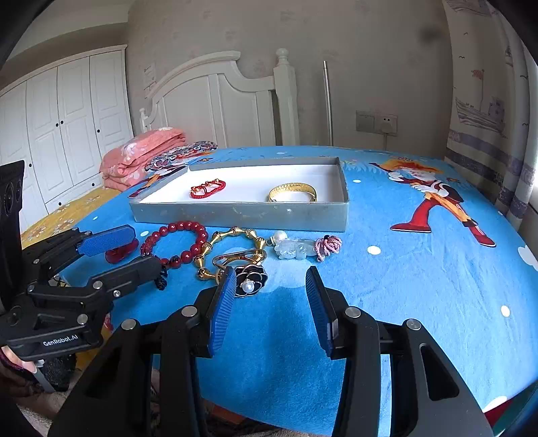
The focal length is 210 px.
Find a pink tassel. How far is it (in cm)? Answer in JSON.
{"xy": [329, 244], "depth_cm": 16.2}
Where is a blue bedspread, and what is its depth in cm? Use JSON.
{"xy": [271, 372], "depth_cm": 9.4}
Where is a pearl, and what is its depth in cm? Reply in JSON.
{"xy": [247, 285], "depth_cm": 14.1}
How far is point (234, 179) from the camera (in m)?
0.35
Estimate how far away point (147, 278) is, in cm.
12.3
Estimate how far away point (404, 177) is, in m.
0.32
